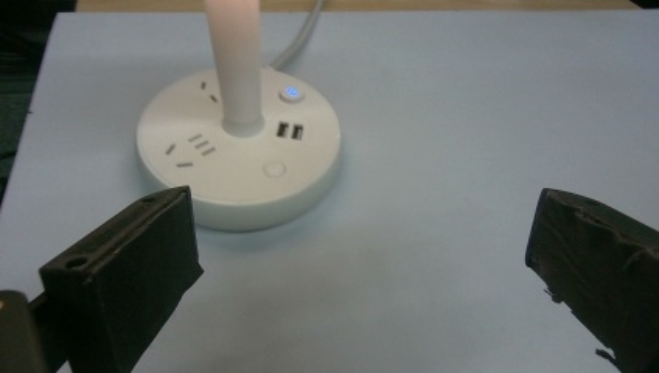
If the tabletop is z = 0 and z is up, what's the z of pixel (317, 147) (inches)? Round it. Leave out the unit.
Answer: 1
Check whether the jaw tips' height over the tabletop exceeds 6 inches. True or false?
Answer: False.
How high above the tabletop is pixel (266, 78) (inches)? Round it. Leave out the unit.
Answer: 1
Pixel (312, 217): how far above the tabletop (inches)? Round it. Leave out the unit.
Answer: 0
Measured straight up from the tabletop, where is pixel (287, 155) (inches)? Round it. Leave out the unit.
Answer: 1
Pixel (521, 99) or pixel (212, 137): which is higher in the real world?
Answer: pixel (212, 137)
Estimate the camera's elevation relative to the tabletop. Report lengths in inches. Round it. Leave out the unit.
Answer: 7
